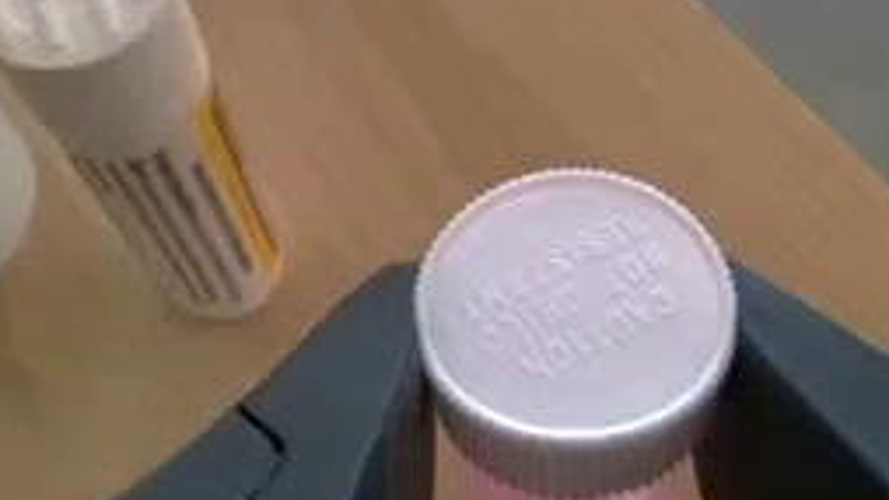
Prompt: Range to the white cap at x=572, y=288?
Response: About 3.6 inches

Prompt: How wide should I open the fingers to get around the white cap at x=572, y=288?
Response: About 1.0 inches

